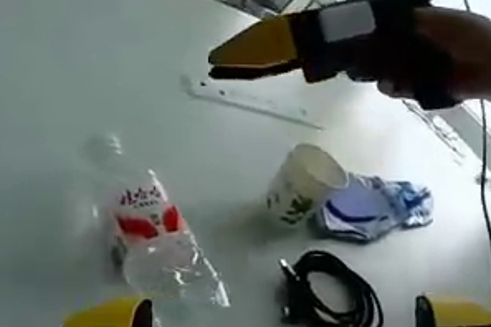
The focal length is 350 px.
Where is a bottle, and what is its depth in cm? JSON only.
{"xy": [154, 250], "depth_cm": 20.6}
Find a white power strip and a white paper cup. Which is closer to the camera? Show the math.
White power strip: at (228, 93), depth: about 55.5 cm
White paper cup: at (309, 175), depth: about 33.6 cm
Comparison: 33.6 < 55.5
Answer: white paper cup
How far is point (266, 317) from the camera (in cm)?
27.1
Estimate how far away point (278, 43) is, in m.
0.198
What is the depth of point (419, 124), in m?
1.389
